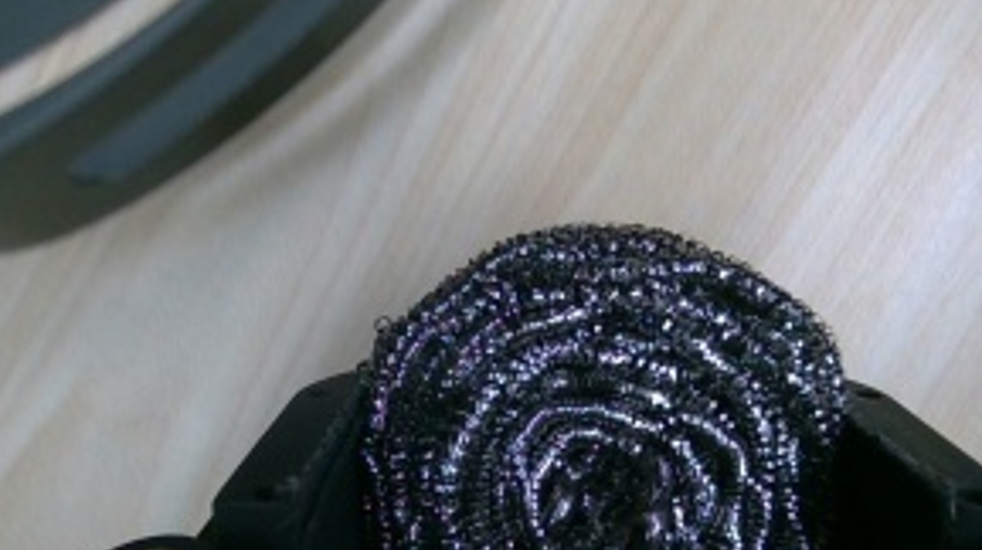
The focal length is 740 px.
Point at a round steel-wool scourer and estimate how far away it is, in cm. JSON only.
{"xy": [606, 405], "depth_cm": 7.8}
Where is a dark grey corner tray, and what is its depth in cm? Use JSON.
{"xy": [1, 181], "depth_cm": 11.4}
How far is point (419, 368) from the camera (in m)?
0.08
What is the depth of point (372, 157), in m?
0.15
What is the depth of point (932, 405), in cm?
14.9
